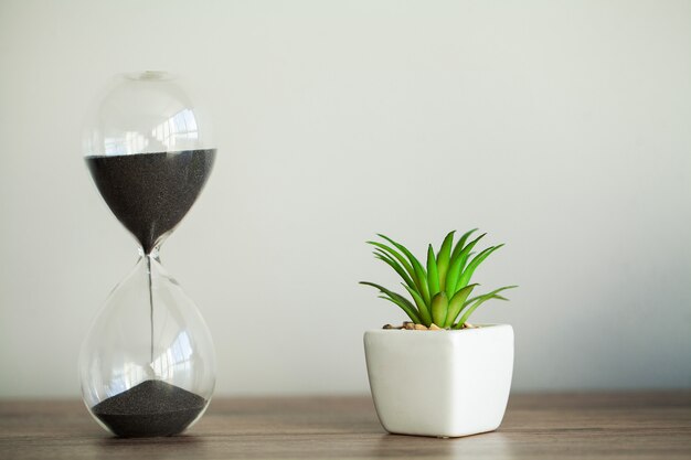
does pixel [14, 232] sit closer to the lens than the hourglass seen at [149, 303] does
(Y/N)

N

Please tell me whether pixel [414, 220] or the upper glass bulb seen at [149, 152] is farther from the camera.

pixel [414, 220]

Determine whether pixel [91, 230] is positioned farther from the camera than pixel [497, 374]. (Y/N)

Y

